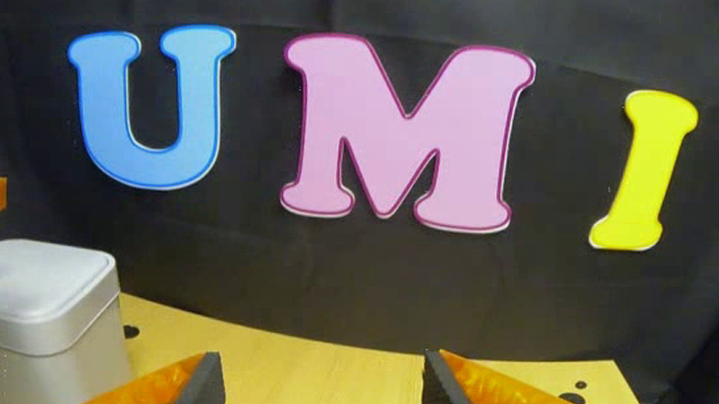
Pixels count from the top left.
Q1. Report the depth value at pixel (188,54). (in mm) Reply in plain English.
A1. Pixel (188,54) is at a depth of 607 millimetres.

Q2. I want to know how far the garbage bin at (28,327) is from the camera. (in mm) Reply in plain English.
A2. The estimated depth of the garbage bin at (28,327) from the camera is 297 millimetres.

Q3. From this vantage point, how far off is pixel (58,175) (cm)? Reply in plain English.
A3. Along the camera's viewing axis, pixel (58,175) is 70.7 centimetres out.

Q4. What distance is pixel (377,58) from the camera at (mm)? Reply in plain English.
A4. The depth of pixel (377,58) is 584 millimetres.

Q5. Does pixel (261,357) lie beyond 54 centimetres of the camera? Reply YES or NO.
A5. YES.

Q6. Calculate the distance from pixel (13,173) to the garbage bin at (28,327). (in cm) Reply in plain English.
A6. The vector from pixel (13,173) to the garbage bin at (28,327) has a length of 66.9 centimetres.

